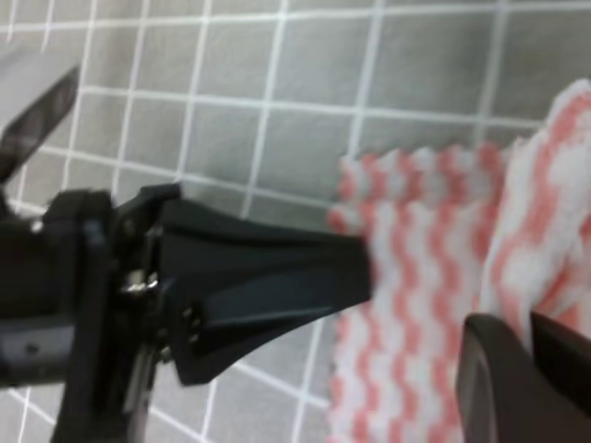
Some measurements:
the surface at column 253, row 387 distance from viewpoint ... 0.240 meters.
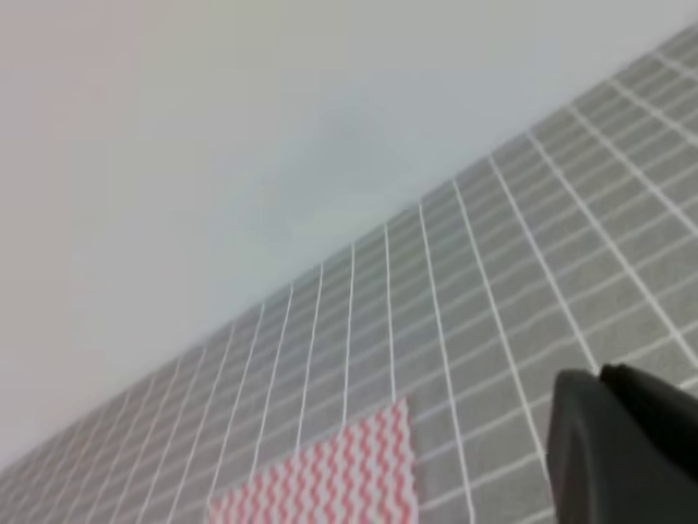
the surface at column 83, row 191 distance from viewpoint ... 0.754 meters.
